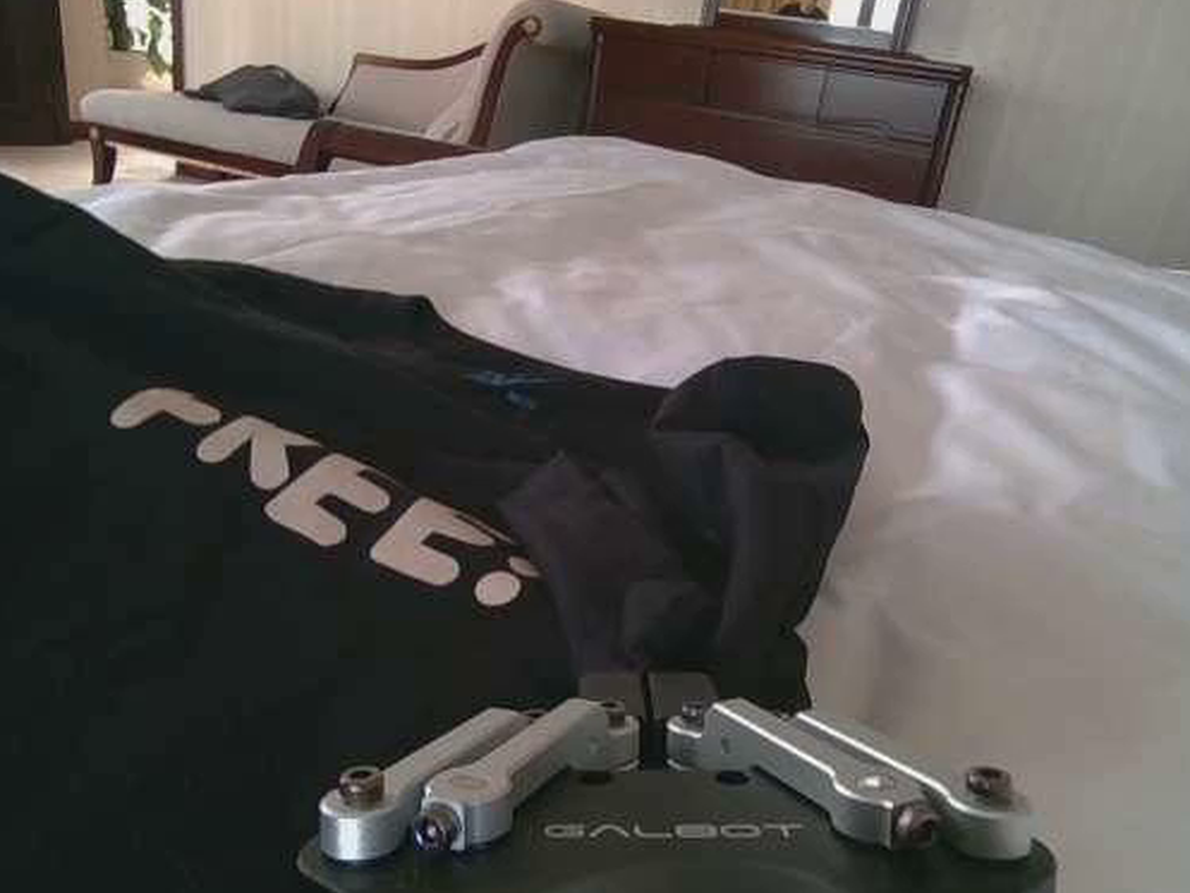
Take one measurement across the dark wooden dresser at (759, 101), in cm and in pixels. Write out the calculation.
Actual span: about 112.7 cm
Edge pixels: (595, 70), (952, 138)
Apparent span = sqrt((952 - 595)^2 + (138 - 70)^2) = 363 px
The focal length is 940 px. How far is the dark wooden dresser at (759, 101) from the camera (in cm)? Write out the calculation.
Depth = focal length * actual span / apparent span = 940 * 112.7 / 363 = 291.8 cm
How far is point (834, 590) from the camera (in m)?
0.342
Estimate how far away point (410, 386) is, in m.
0.414
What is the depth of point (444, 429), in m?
0.393
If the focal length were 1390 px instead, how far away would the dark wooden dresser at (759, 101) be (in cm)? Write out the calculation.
Depth = focal length * actual span / apparent span = 1390 * 112.7 / 363 = 431.6 cm
